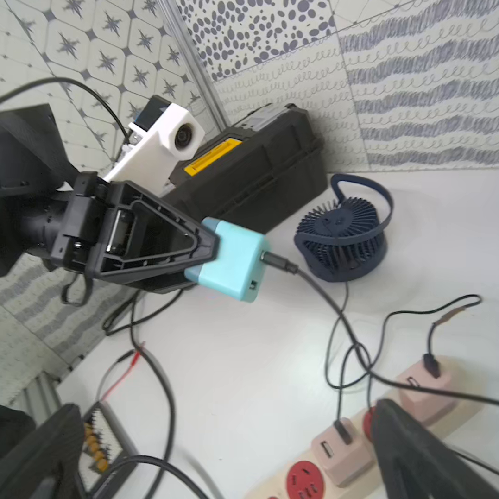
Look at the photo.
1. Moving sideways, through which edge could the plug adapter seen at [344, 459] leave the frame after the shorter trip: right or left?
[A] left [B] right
[B]
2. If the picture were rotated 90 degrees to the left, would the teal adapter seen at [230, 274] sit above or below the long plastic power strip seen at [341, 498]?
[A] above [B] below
[B]
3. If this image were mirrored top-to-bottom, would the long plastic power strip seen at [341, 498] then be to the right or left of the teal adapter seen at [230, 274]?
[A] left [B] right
[B]
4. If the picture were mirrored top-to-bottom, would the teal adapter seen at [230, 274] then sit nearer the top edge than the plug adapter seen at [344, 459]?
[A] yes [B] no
[B]
